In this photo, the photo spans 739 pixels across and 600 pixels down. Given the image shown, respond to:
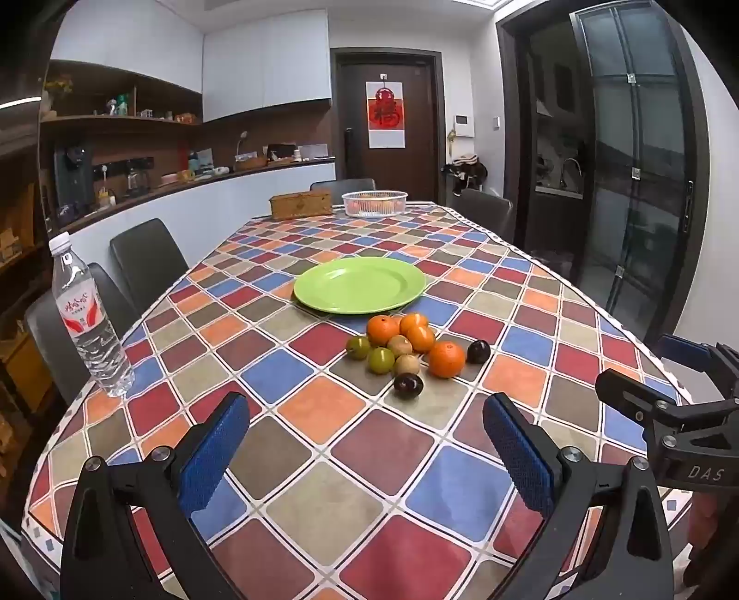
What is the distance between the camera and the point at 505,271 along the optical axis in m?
0.547

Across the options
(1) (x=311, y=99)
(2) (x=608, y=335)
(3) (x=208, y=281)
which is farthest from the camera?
(1) (x=311, y=99)

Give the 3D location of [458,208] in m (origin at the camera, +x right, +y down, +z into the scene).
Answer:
(0.370, -0.422, 1.042)

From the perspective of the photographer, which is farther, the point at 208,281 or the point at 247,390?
the point at 208,281

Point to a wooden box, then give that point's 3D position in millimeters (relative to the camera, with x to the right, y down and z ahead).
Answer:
[301, 204], at (-263, -445, 1079)

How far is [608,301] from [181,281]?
1.811 m

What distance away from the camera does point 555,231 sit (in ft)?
6.556

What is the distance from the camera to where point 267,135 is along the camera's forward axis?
1944mm

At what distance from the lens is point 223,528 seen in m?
0.152

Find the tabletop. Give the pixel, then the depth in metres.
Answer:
[324,485], 0.195 metres

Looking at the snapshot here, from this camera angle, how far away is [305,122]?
6.359 feet

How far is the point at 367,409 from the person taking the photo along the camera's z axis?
265mm

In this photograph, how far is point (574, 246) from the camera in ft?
6.830

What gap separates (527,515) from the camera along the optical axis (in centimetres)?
15.0

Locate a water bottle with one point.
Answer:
(88, 323)

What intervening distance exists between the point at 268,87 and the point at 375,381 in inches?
89.05

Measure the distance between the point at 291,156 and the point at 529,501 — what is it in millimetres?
2443

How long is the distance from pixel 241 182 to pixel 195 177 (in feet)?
1.541

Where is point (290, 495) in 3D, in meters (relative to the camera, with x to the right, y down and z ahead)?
(-0.060, 0.144, 0.186)

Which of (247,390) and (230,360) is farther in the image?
(230,360)
